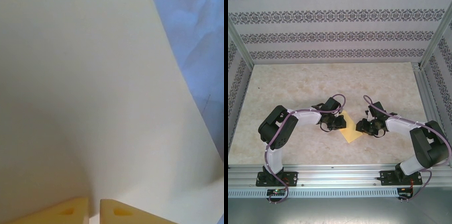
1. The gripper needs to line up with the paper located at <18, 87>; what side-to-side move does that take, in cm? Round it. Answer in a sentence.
Laterally, the paper located at <18, 87> lies away from the gripper tips by 2 cm to the left.
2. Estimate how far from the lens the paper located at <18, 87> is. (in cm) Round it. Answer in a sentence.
The paper located at <18, 87> appears at a camera distance of 7 cm.
